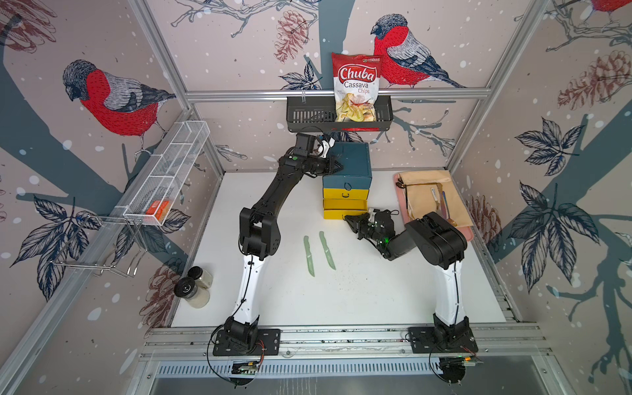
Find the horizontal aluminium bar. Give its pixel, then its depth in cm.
(436, 94), 94.6 cm
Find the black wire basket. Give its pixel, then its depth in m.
(304, 113), 0.958 m
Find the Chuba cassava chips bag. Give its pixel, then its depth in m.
(356, 78), 0.835 m
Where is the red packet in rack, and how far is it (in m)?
(159, 208), 0.652 m
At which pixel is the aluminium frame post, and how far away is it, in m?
(174, 77), 0.874 m
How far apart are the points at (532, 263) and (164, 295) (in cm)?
125.9
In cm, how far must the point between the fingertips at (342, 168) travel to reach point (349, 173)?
4.0
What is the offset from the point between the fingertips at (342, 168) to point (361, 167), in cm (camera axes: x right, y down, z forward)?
7.6, -0.4, 0.3
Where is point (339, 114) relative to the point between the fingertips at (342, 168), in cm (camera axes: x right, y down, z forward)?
-1.4, -19.9, -3.4
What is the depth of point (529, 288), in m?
0.81
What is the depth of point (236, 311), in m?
0.64
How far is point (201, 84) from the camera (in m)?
0.93
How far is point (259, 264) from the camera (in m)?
0.63
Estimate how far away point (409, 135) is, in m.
1.16
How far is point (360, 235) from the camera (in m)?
0.95
